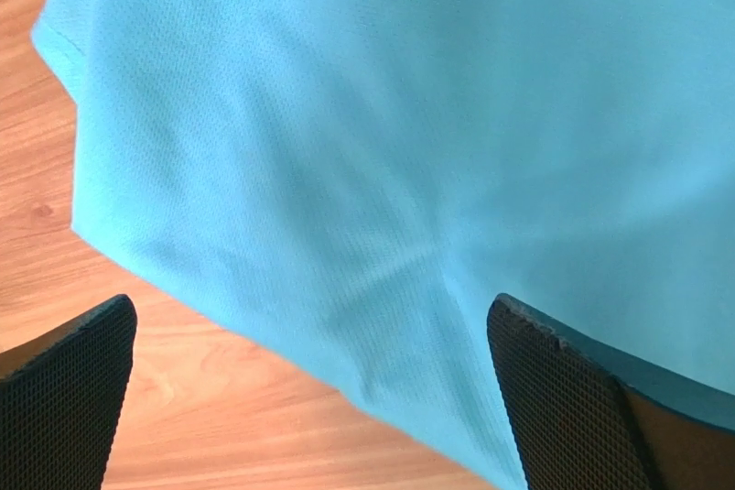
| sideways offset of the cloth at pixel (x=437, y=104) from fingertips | Right by 39 millimetres. |
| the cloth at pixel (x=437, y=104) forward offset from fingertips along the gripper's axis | 71 millimetres. |
